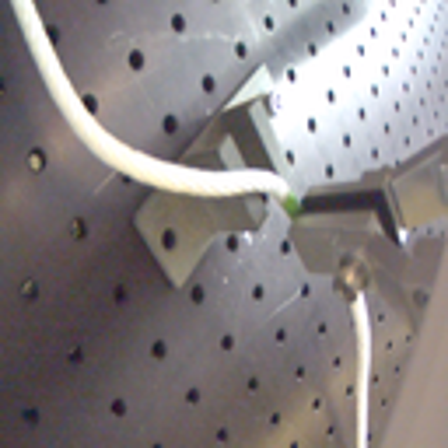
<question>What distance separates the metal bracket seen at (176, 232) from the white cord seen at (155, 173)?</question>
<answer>3.3 centimetres</answer>
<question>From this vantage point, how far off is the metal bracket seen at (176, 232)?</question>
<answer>14.4 centimetres</answer>
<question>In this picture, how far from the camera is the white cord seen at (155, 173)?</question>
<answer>11.4 centimetres</answer>
